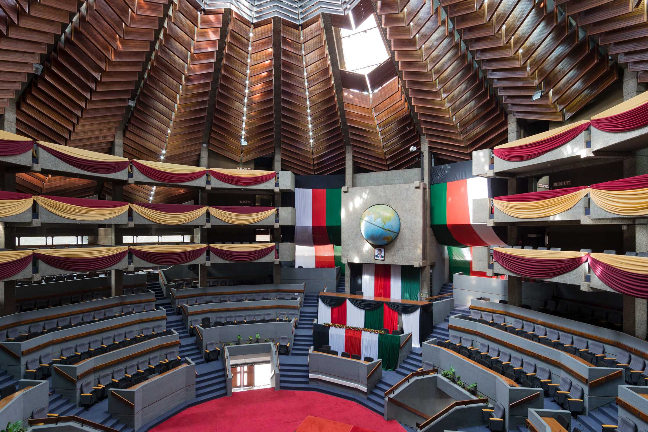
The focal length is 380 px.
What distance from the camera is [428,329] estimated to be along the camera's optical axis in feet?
66.2

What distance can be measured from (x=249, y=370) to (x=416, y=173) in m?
15.2

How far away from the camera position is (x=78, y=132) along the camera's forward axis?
63.0 feet

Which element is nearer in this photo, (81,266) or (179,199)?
(81,266)

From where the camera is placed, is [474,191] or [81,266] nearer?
[81,266]

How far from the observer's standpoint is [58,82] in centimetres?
1614

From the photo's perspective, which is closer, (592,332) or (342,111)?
(592,332)

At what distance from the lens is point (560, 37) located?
14931mm

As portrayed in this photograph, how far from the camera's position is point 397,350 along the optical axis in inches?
720

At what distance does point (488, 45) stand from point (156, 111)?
655 inches

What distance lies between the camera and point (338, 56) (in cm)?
2026

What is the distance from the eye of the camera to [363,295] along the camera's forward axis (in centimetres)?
2377

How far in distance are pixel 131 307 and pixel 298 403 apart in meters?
10.7

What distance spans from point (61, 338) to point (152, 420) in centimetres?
536

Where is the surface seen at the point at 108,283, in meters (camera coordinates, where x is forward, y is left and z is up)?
(23.58, 13.83, -4.32)

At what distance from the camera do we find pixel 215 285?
84.3 ft

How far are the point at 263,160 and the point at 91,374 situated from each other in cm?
1779

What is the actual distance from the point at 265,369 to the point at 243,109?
15006 mm

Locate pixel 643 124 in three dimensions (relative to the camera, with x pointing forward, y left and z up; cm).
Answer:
(1191, -937, 265)

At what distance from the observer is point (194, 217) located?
22.1 meters

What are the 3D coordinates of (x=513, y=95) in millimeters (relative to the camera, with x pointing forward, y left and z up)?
(17846, -8404, 5329)

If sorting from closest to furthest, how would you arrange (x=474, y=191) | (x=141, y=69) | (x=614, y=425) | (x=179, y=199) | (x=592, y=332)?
(x=614, y=425) < (x=592, y=332) < (x=141, y=69) < (x=474, y=191) < (x=179, y=199)

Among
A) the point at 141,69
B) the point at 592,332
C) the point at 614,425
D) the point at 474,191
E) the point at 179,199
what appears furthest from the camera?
the point at 179,199
